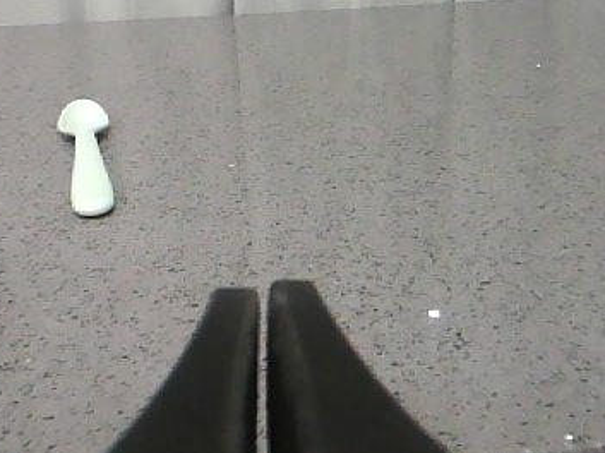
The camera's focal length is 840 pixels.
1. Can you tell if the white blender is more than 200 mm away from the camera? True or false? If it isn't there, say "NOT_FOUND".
NOT_FOUND
2. please estimate depth for the spoon
Use mm. If it isn't there, say "NOT_FOUND".
480
3. Tell me how far it is between the spot at pixel x=283, y=301 and the spot at pixel x=112, y=160. Use mm.
409
4. Determine whether the spot at pixel x=100, y=380 is positioned at a distance of less than 200 mm from the camera. True or false?
False
